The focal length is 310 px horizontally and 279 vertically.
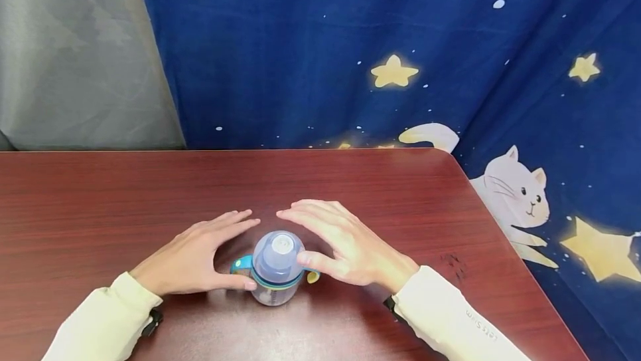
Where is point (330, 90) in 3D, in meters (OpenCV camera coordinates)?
(0.018, -0.179, 0.552)

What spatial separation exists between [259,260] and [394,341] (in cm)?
24.6

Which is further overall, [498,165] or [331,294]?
[498,165]

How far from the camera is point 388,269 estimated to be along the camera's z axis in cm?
38.7

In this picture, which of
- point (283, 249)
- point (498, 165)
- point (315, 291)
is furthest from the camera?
point (498, 165)

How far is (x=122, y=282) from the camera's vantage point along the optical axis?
1.150ft

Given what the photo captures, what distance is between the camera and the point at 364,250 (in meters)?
0.384

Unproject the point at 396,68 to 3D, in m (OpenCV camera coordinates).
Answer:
(0.132, -0.216, 0.539)

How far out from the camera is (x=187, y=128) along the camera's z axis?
22.37 inches

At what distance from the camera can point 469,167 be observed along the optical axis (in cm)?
70.6

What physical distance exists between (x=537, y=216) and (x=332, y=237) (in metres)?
0.394

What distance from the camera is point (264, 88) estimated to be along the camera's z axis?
520 millimetres

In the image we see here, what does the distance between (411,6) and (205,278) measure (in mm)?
497

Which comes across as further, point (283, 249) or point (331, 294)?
point (331, 294)

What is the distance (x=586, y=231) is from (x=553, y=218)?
49 mm

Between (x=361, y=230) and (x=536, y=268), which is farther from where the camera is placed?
(x=536, y=268)

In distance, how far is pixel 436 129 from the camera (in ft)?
2.280

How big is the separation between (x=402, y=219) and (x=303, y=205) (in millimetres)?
261

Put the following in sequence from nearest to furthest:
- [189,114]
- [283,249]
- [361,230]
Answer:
[283,249]
[361,230]
[189,114]

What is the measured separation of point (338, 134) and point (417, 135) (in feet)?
0.600

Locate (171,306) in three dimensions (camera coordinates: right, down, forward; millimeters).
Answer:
(-204, 190, 437)

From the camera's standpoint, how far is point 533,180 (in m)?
0.552

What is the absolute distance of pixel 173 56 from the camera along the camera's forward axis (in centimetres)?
44.1
